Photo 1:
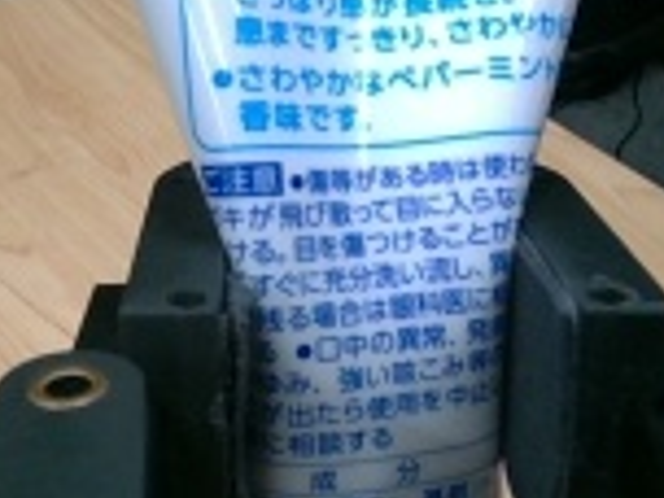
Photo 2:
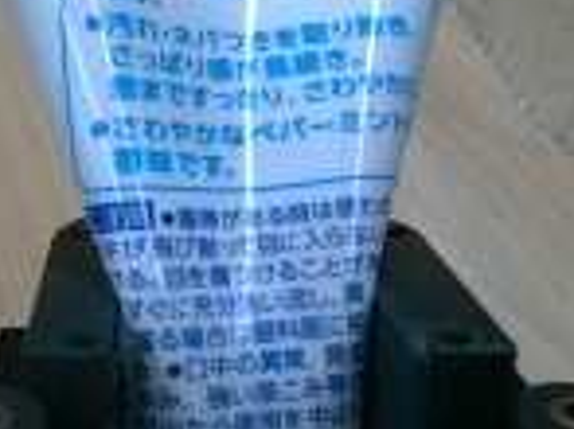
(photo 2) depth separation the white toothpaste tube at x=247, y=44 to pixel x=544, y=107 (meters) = 0.148
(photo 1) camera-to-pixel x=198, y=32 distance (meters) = 0.078
